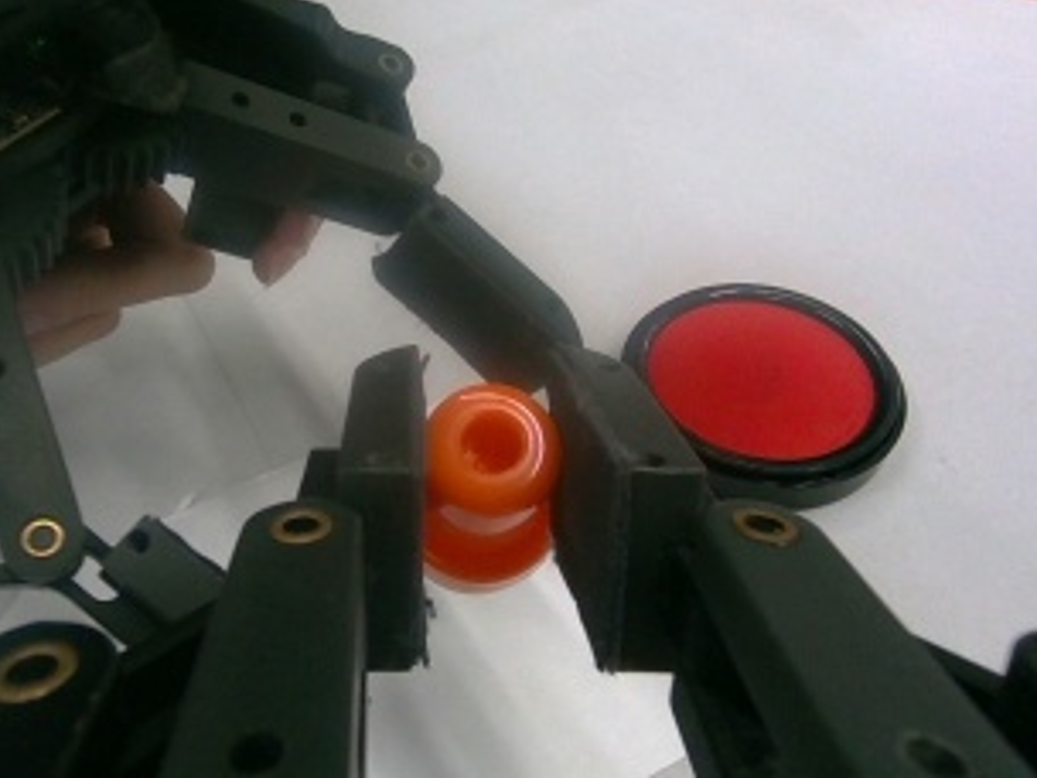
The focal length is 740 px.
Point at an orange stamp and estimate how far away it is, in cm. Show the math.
Position in the image: (486, 472)
Edge pixels: (489, 589), (496, 385)
Size in the image = √((496 - 489)² + (589 - 385)²) = 204 px
True size ≈ 2.6 cm
Distance = focal length · true size / size in the image = 740 · 2.6 / 204 = 9.4 cm
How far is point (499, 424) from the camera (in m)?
0.091
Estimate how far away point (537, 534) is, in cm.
9.3
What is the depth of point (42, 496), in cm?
9.3
